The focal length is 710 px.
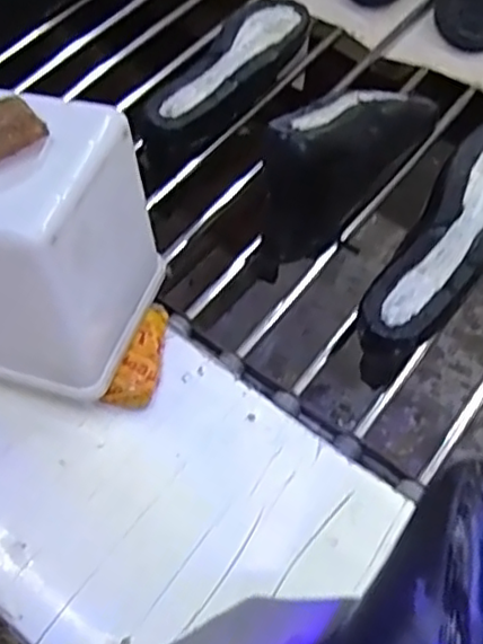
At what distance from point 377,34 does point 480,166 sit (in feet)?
1.063

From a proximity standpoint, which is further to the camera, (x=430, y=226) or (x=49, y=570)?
(x=430, y=226)

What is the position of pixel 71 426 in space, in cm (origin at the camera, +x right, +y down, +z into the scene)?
(-12.7, 7.8, 52.1)

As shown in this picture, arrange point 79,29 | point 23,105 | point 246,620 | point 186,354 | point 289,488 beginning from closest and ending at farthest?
point 246,620
point 23,105
point 289,488
point 186,354
point 79,29

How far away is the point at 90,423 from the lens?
522 millimetres

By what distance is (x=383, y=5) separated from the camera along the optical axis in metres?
0.876

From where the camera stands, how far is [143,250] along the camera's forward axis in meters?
0.524

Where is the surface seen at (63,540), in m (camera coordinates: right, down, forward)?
(-0.121, 0.149, 0.474)

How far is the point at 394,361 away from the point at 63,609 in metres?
0.324

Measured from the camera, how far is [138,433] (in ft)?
1.703

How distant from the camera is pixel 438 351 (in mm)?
798

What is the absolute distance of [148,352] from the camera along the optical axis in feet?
1.758

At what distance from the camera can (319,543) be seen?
48.1 cm

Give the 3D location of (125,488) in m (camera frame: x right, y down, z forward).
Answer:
(-0.082, 0.118, 0.496)

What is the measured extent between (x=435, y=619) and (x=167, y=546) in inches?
9.99

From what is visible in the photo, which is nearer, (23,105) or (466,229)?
(23,105)

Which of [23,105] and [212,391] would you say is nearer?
[23,105]

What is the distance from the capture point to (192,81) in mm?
711

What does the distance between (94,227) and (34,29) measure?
1.731 feet

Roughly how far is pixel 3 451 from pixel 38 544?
7.7 centimetres

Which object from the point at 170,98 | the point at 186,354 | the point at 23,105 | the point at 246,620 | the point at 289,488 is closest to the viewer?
the point at 246,620

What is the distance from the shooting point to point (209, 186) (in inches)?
29.64

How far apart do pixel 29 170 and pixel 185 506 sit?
248 millimetres
